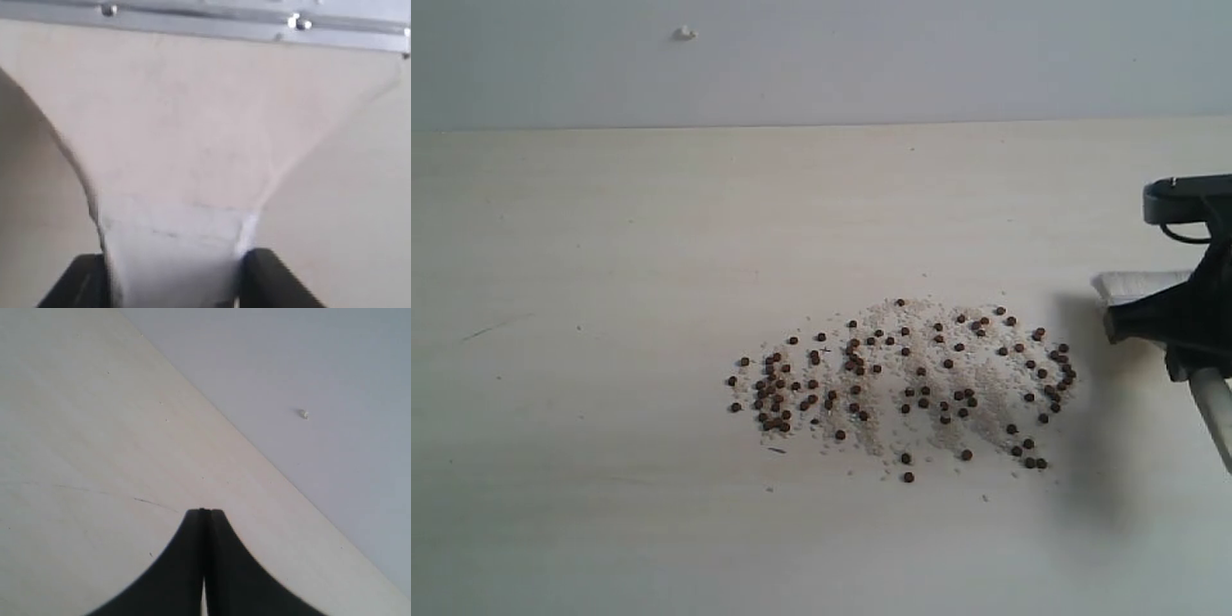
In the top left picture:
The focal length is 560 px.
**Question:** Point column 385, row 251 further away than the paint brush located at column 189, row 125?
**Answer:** yes

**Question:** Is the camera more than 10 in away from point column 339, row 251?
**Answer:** no

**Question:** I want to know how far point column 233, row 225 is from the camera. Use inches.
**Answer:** Maybe 3.9 in.

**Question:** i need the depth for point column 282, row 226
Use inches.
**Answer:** It's 7.1 in away.

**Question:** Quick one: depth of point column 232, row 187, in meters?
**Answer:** Close to 0.098 m.

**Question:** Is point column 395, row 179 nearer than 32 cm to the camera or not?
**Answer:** yes

